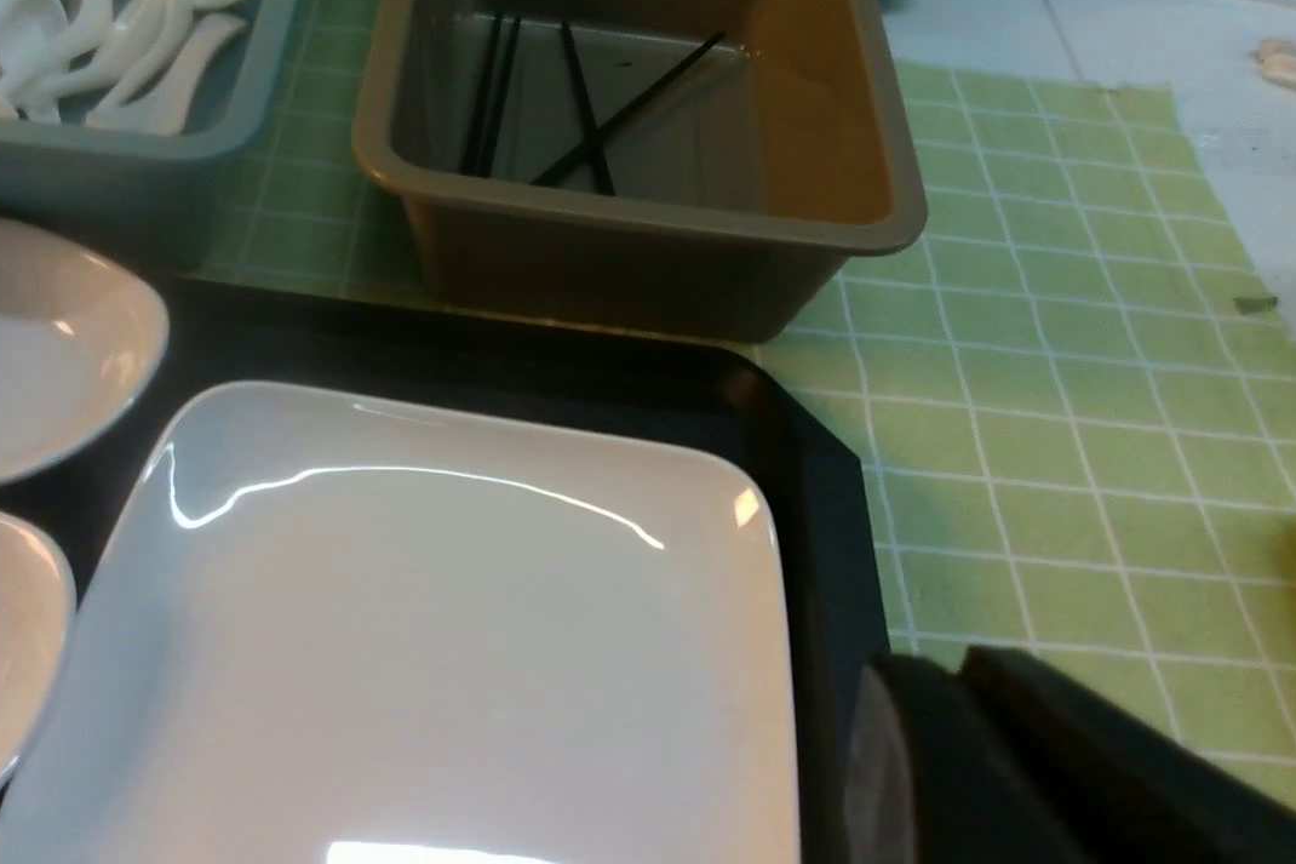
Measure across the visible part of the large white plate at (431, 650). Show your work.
Actual size ≈ 24.7 cm
Edge pixels: (79, 623), (785, 623)
Size in pixels = 785 - 79 = 706 px
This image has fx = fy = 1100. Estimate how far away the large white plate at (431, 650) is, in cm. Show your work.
Depth = focal length × actual size / size in pixels = 1100 × 24.7 / 706 = 38.5 cm
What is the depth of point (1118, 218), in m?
0.598
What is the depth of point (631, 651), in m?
0.396
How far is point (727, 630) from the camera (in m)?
0.402
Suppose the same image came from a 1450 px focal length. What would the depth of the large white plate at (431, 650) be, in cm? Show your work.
Depth = focal length × actual size / size in pixels = 1450 × 24.7 / 706 = 50.7 cm
